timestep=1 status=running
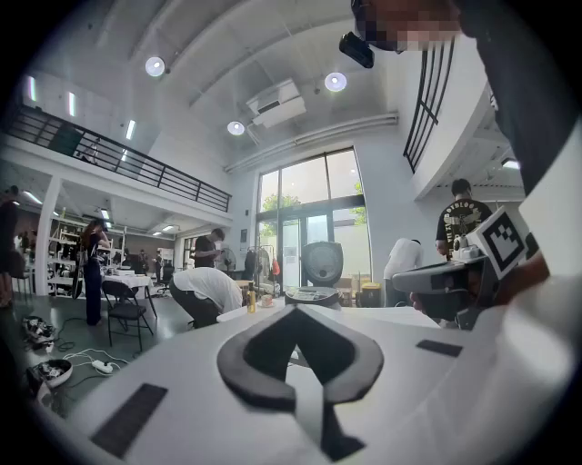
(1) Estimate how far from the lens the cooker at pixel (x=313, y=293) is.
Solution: Approximately 1.8 feet
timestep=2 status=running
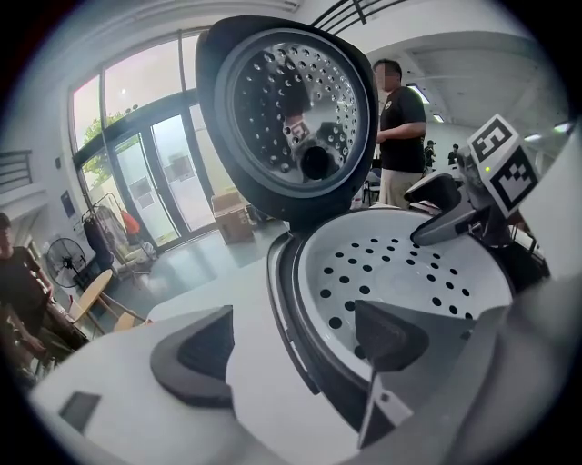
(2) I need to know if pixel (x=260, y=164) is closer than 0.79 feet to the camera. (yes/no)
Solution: Yes
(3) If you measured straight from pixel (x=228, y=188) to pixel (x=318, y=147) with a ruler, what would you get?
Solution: Approximately 9.1 feet
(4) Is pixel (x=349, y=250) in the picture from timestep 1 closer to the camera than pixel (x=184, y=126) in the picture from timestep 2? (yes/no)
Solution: No
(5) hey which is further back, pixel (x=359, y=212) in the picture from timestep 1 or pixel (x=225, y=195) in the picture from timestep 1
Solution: Pixel (x=225, y=195) in the picture from timestep 1
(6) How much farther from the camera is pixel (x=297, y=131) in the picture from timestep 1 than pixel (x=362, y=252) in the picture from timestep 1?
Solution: Approximately 2.6 feet
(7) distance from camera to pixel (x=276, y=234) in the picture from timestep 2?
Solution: Approximately 6.9 feet
